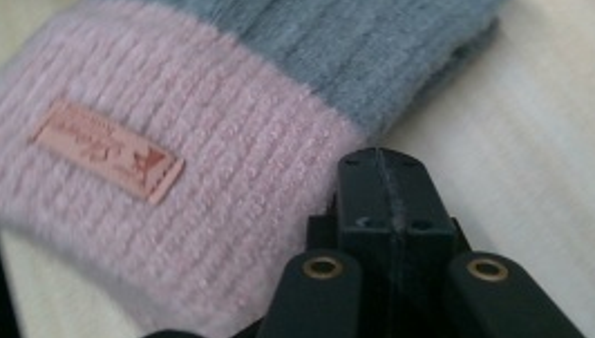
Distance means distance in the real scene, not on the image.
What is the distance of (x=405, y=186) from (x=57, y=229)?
6.6cm

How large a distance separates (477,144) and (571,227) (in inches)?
1.14

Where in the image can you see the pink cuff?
(191,186)

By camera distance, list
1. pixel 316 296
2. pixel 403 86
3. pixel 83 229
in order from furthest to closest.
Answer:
pixel 403 86 > pixel 83 229 > pixel 316 296

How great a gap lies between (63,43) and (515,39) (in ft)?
0.370

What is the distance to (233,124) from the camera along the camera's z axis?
11.0cm

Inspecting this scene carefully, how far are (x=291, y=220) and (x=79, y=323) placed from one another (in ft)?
0.222

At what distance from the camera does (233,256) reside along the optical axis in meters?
0.101

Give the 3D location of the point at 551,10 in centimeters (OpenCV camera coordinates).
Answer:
(7.0, -4.4, 12.8)

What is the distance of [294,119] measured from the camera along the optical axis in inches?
4.45

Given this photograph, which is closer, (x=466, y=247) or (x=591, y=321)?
(x=466, y=247)

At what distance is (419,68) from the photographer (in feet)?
0.391

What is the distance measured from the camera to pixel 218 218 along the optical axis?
103mm

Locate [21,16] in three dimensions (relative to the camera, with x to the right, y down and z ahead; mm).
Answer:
(-91, -50, 163)

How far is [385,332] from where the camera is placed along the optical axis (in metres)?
0.075

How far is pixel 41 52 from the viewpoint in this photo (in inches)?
4.29

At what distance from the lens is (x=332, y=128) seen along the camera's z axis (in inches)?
4.29

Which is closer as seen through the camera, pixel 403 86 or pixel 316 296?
pixel 316 296
